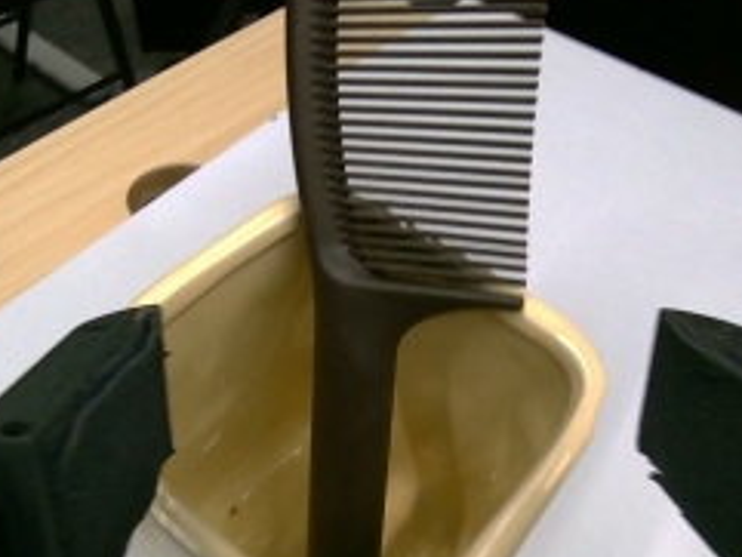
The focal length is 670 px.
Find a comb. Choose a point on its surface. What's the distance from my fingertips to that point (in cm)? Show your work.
Where the fingertips would meet: pixel (420, 359), depth ≈ 11.2 cm
Comb: pixel (411, 47), depth ≈ 10.7 cm
Ahead = object depth − fingertip depth = 10.7 − 11.2 = -0.5 cm
Right of the fingertips ≈ -0.2 cm
Down from the fingertips ≈ -5.0 cm
Total distance = √(ahead² + right² + down²) = √((-0.5)² + (-0.2)² + (-5.0)²) = 5.0 cm
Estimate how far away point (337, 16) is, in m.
0.106
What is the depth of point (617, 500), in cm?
23.2
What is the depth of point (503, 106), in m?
0.109
